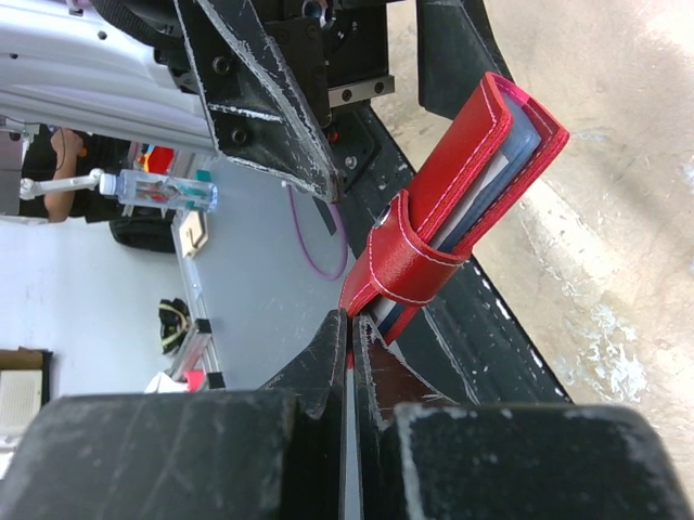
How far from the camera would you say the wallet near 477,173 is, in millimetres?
Somewhere near 106 mm.

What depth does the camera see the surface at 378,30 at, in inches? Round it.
The surface at 378,30 sits about 9 in away.

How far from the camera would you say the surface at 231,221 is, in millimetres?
That's 717 mm.

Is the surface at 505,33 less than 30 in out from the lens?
Yes.

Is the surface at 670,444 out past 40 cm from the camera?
No.

